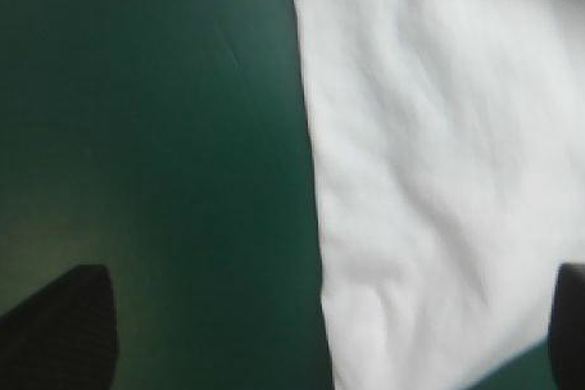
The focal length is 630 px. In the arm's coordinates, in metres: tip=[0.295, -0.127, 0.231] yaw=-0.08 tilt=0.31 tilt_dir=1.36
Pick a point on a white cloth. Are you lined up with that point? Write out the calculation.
White cloth: at (522, 32)
Where the gripper would land: (321, 200)
Error right in the picture ≈ 0.087 m
Error up in the picture ≈ 0.067 m
Picture right, in the arm's axes = (cos(yaw), sin(yaw)) = (cos(-0.08), sin(-0.08)) = (0.997, -0.080)
Picture up, in the arm's axes = (-sin(yaw), cos(yaw)) = (0.080, 0.997)
Move = error right × picture right + error up × picture up = 0.087 × (0.997, -0.080) + 0.067 × (0.080, 0.997) = (0.092, 0.060) m
Target = tip + move = (0.295, -0.127) + (0.092, 0.060) = (0.387, -0.067) m
Distance to move = √(0.092² + 0.060²) = 0.110 m
Lined up (within 0.02 m)? 0.110 ≥ 0.02, so no
